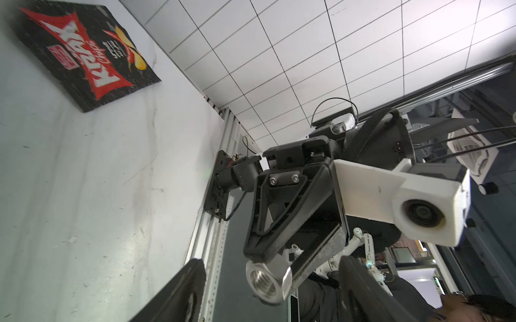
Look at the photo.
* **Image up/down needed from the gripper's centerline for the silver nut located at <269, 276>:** down
